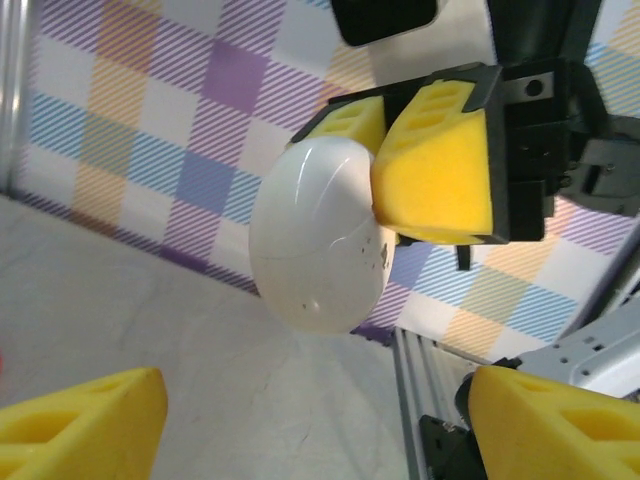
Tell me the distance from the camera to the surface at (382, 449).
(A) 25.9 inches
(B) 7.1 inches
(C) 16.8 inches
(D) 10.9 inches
(C)
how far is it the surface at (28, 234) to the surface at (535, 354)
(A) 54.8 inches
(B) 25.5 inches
(B)
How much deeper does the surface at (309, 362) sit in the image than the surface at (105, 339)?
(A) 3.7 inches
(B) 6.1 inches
(A)
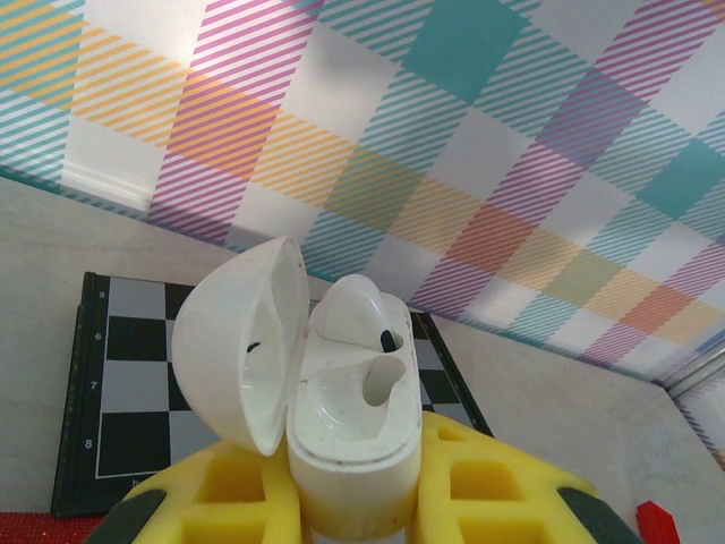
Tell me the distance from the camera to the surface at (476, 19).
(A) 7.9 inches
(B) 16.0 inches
(B)
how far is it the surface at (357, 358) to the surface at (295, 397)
0.5 inches
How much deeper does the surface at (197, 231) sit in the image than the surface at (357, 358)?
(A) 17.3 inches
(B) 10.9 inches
(A)
